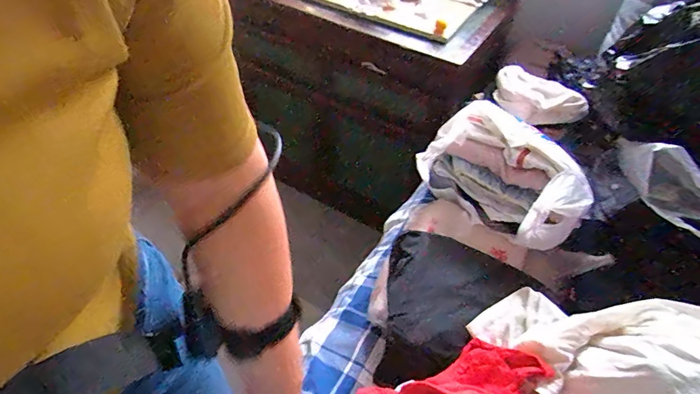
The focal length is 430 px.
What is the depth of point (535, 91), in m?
0.92
